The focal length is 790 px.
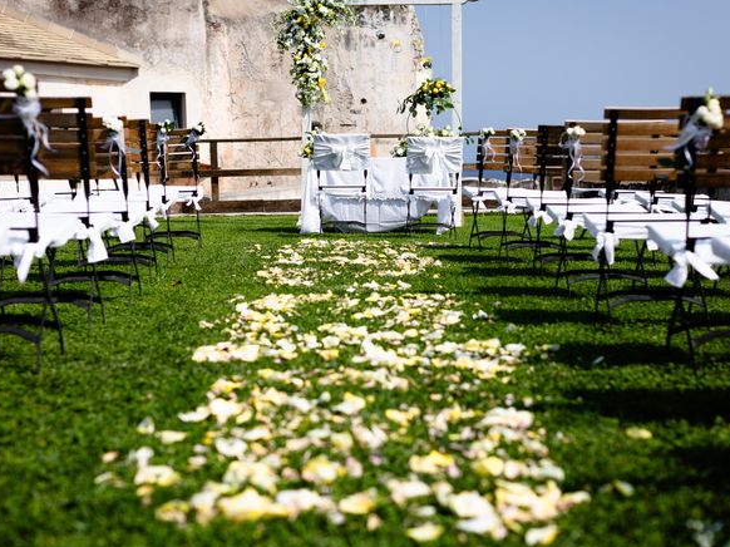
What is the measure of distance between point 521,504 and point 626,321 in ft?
9.21

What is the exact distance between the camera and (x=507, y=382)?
11.1ft

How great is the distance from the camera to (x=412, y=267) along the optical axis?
698 cm

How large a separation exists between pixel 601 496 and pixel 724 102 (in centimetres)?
271

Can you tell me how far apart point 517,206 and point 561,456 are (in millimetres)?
5118

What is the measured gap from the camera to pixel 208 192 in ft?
57.5

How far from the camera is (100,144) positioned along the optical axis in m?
5.71

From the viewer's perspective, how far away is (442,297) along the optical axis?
213 inches

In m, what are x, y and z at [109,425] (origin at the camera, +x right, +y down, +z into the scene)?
(-0.93, 0.56, 2.88)

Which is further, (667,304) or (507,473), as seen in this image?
(667,304)

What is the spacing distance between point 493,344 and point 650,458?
4.88 ft

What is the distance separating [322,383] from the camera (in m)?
3.32

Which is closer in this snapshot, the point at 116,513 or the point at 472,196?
the point at 116,513

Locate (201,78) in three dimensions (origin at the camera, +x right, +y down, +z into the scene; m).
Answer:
(-3.41, -4.07, 16.37)

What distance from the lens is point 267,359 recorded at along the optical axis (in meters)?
3.74

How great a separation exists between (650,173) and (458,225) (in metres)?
6.82

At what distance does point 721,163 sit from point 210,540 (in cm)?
306

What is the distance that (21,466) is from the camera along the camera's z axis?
8.25 feet

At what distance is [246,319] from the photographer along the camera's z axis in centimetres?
469

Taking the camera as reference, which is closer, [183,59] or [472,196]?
[472,196]

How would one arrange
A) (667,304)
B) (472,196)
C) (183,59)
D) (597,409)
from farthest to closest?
(183,59) → (472,196) → (667,304) → (597,409)

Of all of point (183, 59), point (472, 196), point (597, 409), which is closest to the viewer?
point (597, 409)

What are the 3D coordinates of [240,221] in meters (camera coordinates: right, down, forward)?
(-2.00, -0.83, 12.58)
